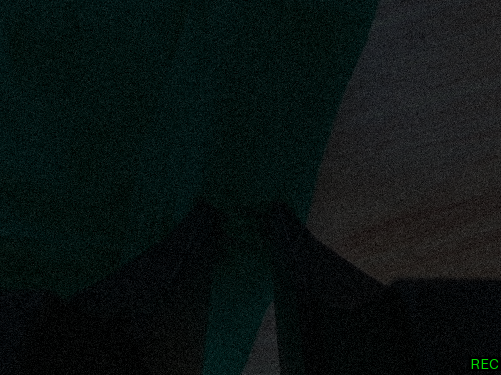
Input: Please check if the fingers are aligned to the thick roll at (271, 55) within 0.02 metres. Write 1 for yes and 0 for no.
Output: 0
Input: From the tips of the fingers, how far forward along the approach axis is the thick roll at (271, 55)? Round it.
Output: Approx. 0.02 metres.
